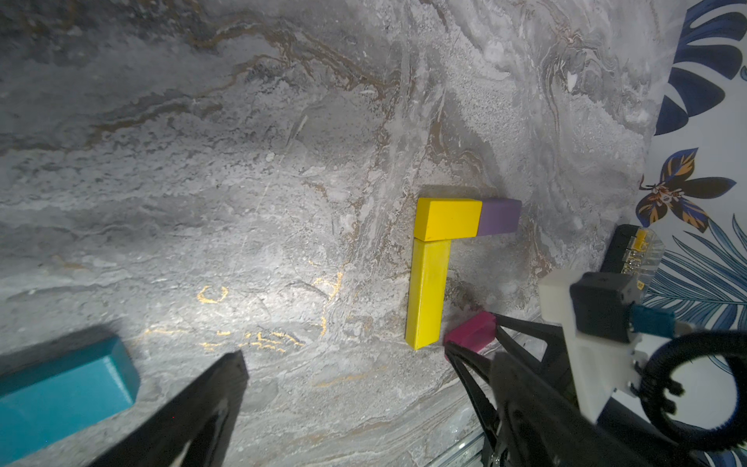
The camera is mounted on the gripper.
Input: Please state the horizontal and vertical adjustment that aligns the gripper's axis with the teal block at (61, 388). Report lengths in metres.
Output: The gripper should go 0.13 m to the left and 0.02 m down.
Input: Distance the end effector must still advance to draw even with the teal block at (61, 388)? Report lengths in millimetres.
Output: About 6 mm along the axis.
